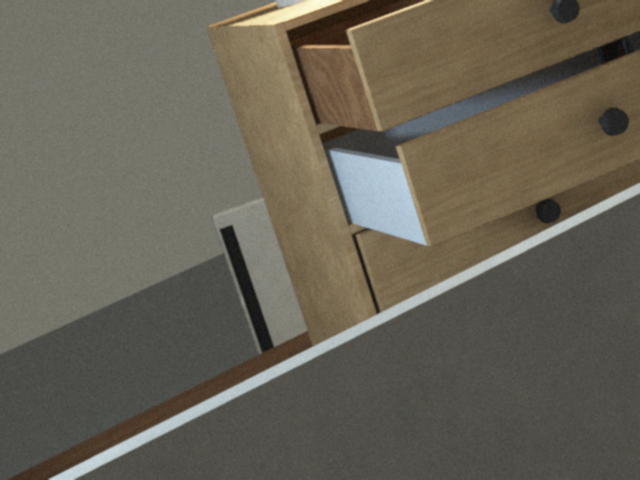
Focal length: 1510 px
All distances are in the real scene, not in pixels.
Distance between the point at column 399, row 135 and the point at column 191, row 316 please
approximately 407 cm

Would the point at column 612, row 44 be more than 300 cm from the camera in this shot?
nope

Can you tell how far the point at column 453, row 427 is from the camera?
approximately 101 cm

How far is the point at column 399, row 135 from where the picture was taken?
approximately 168 cm

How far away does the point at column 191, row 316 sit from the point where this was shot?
approximately 569 cm

